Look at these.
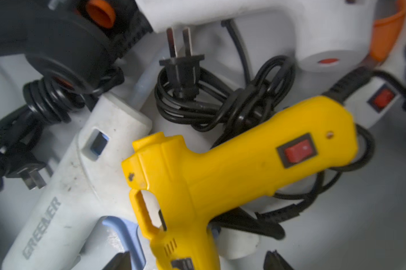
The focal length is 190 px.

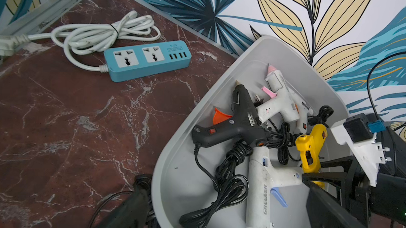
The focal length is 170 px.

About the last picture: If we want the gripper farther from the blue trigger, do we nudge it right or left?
Left.
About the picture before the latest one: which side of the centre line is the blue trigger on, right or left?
Left.
